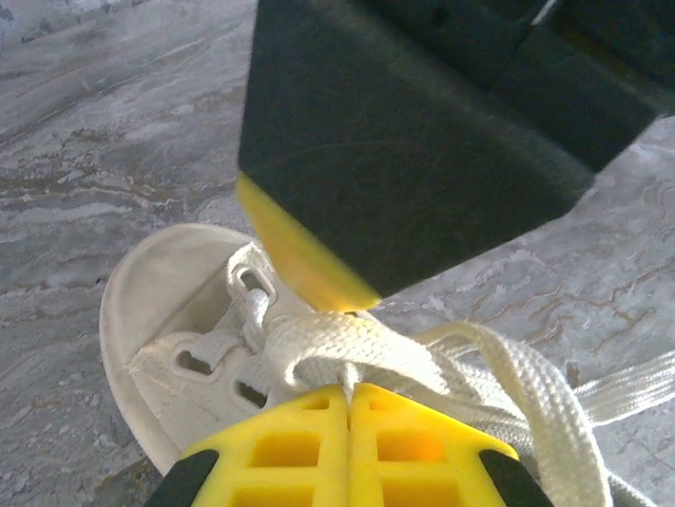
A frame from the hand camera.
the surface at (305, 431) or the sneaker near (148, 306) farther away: The sneaker near (148, 306)
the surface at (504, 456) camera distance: 6.1 cm
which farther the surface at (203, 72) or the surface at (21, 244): The surface at (203, 72)
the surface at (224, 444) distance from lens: 6.6 cm
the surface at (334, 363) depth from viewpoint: 9.4 cm
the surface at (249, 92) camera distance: 6.5 cm
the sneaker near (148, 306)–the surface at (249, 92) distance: 12.2 cm
